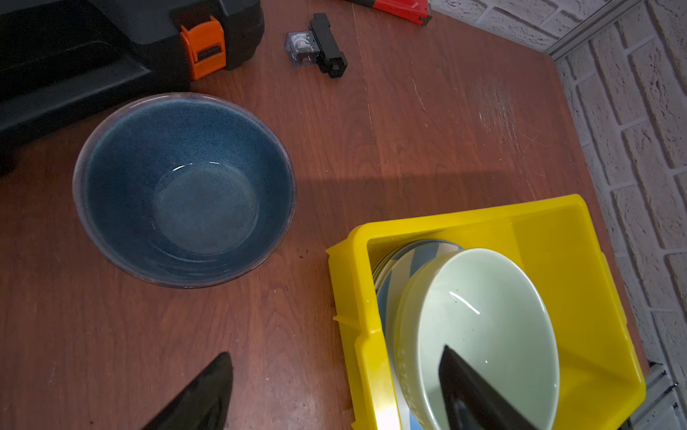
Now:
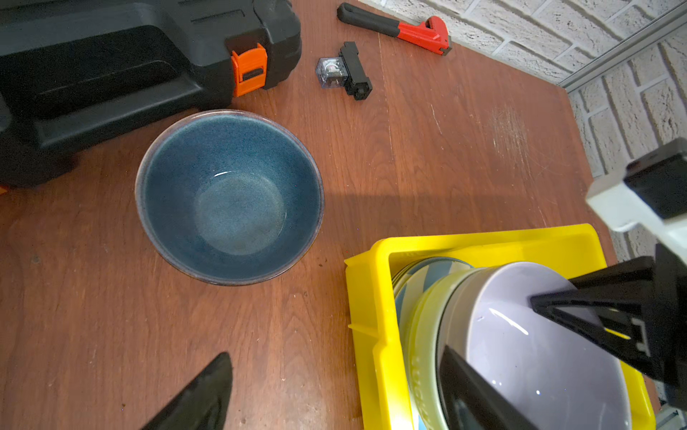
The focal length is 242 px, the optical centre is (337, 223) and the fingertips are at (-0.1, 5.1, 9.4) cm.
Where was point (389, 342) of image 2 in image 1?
[371, 334]
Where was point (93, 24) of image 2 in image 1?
out of view
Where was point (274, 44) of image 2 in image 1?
[229, 17]
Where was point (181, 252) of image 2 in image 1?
[139, 256]
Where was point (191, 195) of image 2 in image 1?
[150, 191]
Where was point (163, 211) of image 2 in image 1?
[114, 212]
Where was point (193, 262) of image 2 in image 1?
[155, 266]
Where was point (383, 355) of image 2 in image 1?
[365, 348]
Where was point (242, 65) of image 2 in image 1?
[194, 42]
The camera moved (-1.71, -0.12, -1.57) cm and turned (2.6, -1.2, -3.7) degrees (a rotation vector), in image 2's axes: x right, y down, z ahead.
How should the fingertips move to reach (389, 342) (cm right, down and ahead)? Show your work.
Match in image 1: (371, 334)
Lens distortion: small
With the camera's turn undone = (371, 334) rotated by (-2.6, 1.2, 3.7) degrees = (369, 350)
Disparity in x = 369 − 389 = -20 px
Pixels from centre = 369 − 337 = 32 px
Depth = (focal length × move right − pixels from centre × move ahead) / disparity = (242 × (-1.71) − 32 × (-1.57)) / (-20) = (-413.82 − (-50.24)) / (-20) = -363.58 / (-20) = 18.2 cm
Right of the camera ≈ 3.9 cm
Down from the camera ≈ 8.3 cm
From the fingertips = (right, down, depth) − fingertips = (3.9, 8.3, 18.2) − (-0.1, 5.1, 9.4) = (4.0, 3.2, 8.8) cm
Is that point where the fingertips would close? no
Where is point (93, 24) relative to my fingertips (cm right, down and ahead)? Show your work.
Match in image 1: out of view, so can't triangulate
Depth by eye ≈ 17.6 cm
Right of the camera ≈ -17.8 cm
Down from the camera ≈ -13.6 cm
From the fingertips = (right, down, depth) − fingertips = (-17.8, -13.6, 17.6) − (-0.1, 5.1, 9.4) = (-17.7, -18.7, 8.2) cm
Is that point where the fingertips would close? no
